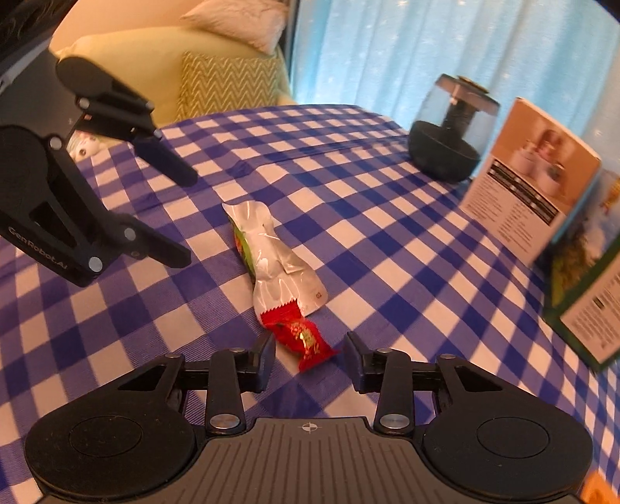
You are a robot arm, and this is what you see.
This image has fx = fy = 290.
Q: Depth-wise, the red candy at pixel (306, 341) or the spot at pixel (218, 146): which comes first?
A: the red candy at pixel (306, 341)
Q: Determine whether the spot at pixel (305, 197) is positioned at a distance of less than 500 millimetres from the camera. Answer yes or no.
A: yes
Q: What's the camera's distance to the spot at pixel (469, 198)?
A: about 347 millimetres
Q: I'm trying to figure out if the spot at pixel (242, 194) or the spot at pixel (319, 40) is closer to the camera. Which?
A: the spot at pixel (242, 194)
Q: What distance is the spot at pixel (260, 138) from the camera at?
A: about 360 millimetres
